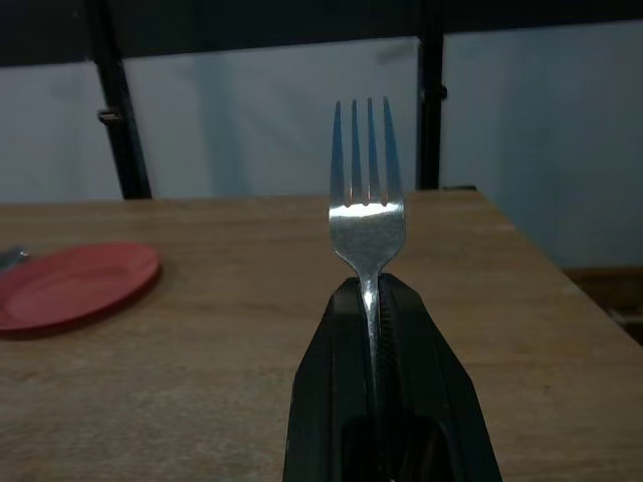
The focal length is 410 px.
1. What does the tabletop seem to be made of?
Wood, or something wood-like
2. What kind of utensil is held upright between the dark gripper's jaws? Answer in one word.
Fork
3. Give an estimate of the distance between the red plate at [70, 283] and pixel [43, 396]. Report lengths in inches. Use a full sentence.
The estimated distance from pixel [43, 396] to the red plate at [70, 283] is 7.4 inches.
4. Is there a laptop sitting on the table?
No, there isn't one.
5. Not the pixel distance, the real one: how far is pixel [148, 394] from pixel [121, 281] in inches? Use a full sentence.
Taking depth into account, pixel [148, 394] and pixel [121, 281] are 7.6 inches apart.
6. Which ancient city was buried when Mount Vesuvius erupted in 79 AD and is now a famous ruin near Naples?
It was the Roman city of Pompeii.
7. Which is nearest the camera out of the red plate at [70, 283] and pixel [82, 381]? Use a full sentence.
In this photo, of the red plate at [70, 283] and pixel [82, 381], the one closer to the camera is pixel [82, 381].
